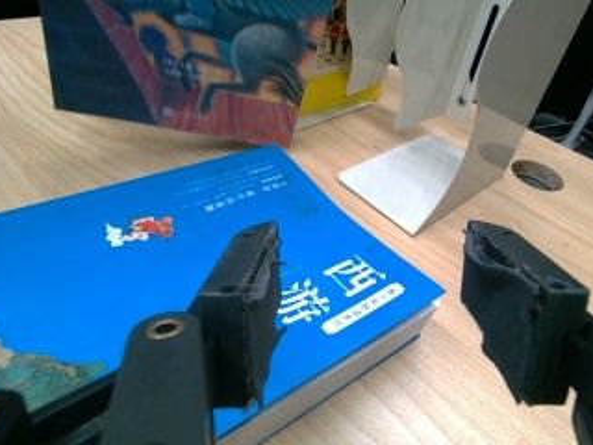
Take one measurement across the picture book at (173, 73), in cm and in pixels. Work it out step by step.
Real size ≈ 16.8 cm
Edge pixels: (50, 73), (308, 73)
Size in pixels = 308 - 50 = 258 px
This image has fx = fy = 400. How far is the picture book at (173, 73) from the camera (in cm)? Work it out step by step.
Distance from the camera = focal length * real size / size in pixels = 400 * 16.8 / 258 = 26.0 cm
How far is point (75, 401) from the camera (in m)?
0.060
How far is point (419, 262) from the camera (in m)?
0.273
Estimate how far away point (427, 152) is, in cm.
37.5
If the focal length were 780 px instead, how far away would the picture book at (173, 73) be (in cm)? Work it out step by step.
Distance from the camera = focal length * real size / size in pixels = 780 * 16.8 / 258 = 50.8 cm
